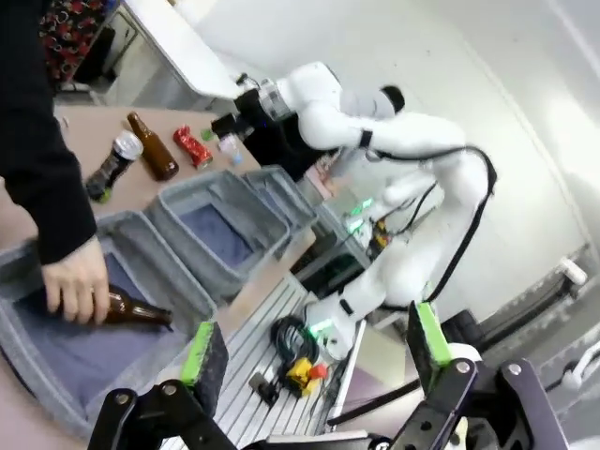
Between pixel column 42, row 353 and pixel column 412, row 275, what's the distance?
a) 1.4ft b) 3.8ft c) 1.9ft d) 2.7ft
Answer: d)
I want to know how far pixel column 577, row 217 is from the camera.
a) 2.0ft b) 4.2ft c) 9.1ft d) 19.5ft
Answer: c)
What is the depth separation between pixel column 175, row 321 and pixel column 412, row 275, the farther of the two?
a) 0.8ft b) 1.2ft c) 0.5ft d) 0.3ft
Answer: b)
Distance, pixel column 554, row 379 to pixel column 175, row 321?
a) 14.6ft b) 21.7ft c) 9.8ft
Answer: c)
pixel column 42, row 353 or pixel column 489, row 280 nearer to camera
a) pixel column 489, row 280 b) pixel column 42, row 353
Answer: b)
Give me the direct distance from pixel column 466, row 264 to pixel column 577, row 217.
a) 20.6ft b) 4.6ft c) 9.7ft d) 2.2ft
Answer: b)
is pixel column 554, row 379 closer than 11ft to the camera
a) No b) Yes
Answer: b)
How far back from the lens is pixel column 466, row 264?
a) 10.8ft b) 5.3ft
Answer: a)
